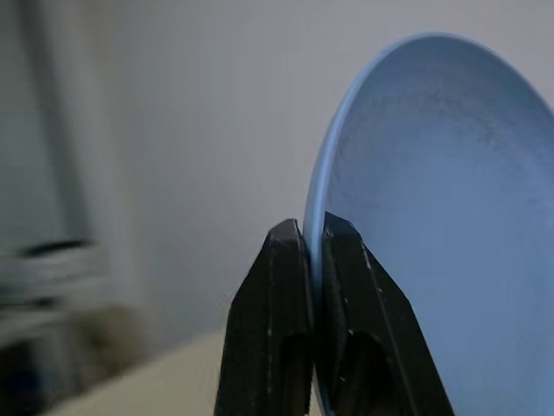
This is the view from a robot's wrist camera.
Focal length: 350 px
Along the camera's viewing axis, the spot at <443, 45> is 13.1 centimeters out.
Measured from the camera, the spot at <277, 264> is 6.8 centimeters away.
Along the optical axis, the spot at <349, 177> lies beyond the spot at <390, 284> by 4.7 centimeters.
The straight-line distance between the spot at <277, 264> and the spot at <312, 376> is 2.1 centimeters.
